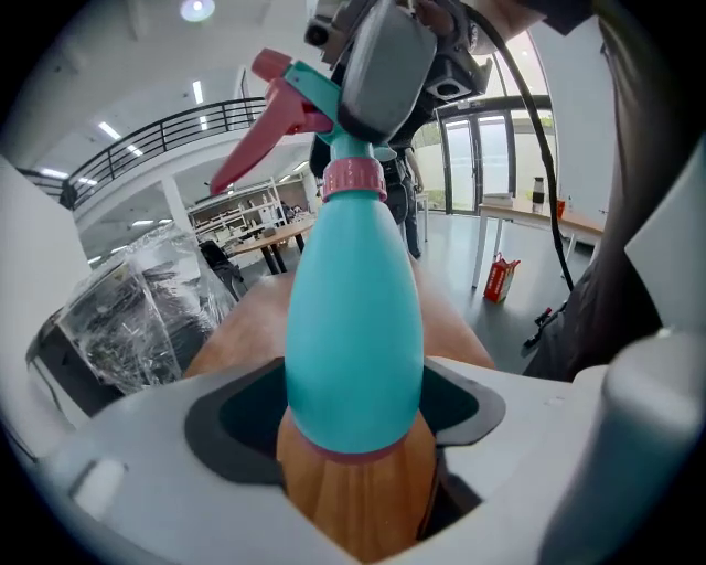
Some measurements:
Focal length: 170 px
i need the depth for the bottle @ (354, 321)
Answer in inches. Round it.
3 inches
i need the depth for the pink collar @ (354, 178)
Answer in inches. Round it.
3 inches
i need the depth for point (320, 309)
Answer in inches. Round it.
3 inches
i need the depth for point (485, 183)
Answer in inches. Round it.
112 inches
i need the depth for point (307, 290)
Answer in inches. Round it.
3 inches
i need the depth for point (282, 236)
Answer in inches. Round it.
54 inches
